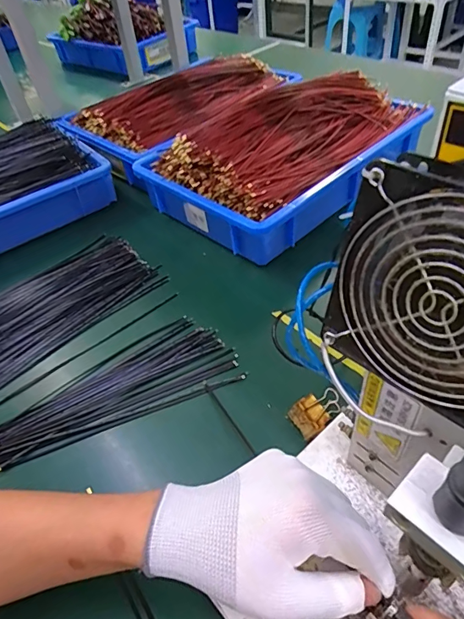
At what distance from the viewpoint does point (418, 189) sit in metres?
0.213

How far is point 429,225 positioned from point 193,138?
49.6cm

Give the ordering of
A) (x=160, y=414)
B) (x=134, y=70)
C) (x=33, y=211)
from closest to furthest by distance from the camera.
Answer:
(x=160, y=414), (x=33, y=211), (x=134, y=70)

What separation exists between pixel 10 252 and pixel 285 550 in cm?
60.8

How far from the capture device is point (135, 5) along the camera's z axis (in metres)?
1.265

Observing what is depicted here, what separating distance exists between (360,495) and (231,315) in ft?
0.841

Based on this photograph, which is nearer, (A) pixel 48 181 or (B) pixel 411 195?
(B) pixel 411 195

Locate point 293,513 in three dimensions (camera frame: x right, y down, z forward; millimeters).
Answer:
(35, 118, 249)

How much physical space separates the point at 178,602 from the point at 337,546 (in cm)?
16.7

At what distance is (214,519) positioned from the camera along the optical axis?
0.267 m

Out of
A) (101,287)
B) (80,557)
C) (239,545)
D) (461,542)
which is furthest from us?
(101,287)

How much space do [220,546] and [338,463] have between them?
155 millimetres

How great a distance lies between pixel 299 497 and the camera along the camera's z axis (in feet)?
0.837

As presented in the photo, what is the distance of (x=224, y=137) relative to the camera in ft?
2.024

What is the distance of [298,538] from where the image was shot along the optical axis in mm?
247

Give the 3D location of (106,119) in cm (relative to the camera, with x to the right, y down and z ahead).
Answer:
(-23.6, -35.9, 81.2)

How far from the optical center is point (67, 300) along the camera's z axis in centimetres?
56.5

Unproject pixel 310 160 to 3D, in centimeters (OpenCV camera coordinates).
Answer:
(11.5, -21.9, 62.9)

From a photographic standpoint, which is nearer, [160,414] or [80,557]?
[80,557]

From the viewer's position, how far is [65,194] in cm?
67.1

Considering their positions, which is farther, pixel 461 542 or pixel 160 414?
pixel 160 414

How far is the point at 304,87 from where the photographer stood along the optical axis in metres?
0.709

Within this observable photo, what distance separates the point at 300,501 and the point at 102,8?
1.588m
